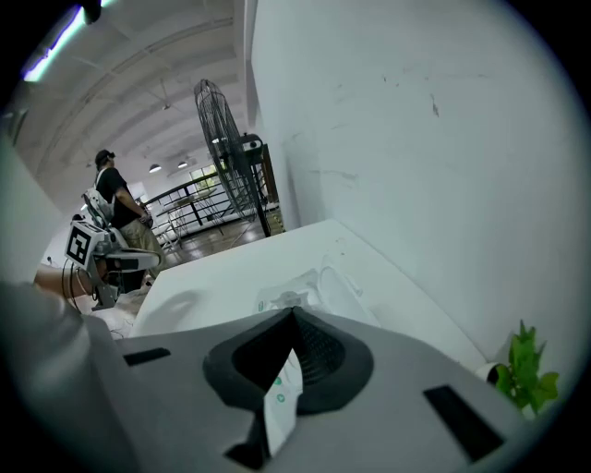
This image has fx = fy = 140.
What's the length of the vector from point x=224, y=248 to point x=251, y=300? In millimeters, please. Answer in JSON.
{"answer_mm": 1974}
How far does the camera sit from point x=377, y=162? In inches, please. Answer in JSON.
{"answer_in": 8}
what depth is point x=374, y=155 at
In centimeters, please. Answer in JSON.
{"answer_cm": 21}
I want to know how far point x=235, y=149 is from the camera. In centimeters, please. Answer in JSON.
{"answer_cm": 58}
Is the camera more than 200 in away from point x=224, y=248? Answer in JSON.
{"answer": false}
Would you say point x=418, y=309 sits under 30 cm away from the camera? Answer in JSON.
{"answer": true}
